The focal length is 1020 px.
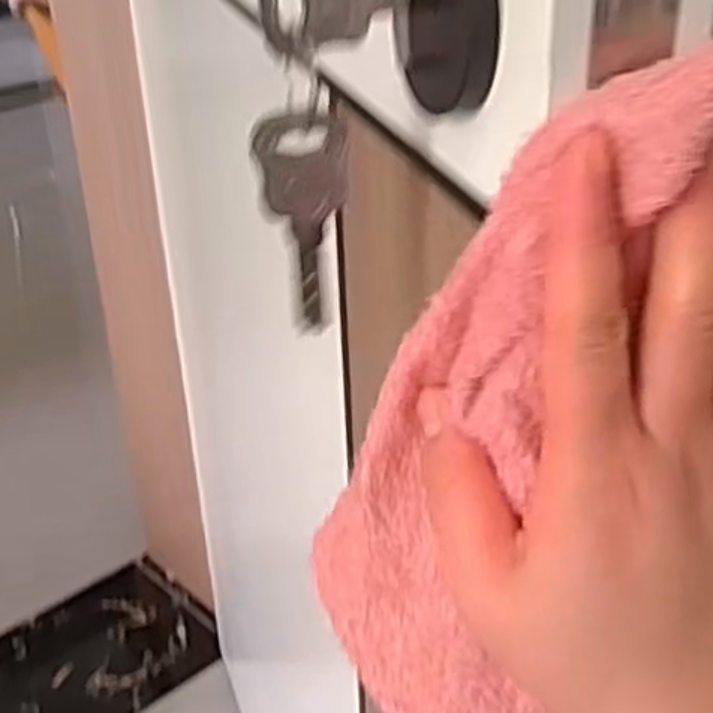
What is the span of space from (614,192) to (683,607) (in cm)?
10.8

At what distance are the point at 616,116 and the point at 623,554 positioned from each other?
0.107 meters

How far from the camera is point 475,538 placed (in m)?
0.271

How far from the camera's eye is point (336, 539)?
305 millimetres

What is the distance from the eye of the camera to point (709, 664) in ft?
0.851

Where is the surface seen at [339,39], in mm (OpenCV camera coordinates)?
(-4, -79, 258)

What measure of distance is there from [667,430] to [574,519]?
0.032 metres

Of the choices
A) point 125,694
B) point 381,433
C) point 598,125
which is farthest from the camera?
point 125,694

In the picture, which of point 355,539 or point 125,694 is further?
point 125,694

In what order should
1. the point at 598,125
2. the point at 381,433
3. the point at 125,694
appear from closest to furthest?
the point at 598,125, the point at 381,433, the point at 125,694

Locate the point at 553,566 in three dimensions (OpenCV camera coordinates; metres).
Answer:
(0.050, 0.053, 0.256)

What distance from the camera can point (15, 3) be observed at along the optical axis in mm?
1533

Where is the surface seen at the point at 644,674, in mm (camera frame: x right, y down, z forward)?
(73, 81, 256)

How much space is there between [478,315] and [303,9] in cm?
8.6

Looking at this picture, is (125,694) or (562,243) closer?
(562,243)

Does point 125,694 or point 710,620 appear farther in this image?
point 125,694

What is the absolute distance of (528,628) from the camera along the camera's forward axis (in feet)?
0.860

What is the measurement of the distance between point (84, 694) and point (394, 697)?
1104 mm

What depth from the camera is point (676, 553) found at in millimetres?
257

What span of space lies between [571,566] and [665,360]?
57 mm

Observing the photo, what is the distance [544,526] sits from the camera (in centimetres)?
25.7

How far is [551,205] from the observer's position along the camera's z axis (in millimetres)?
232

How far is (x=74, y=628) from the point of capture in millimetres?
1406
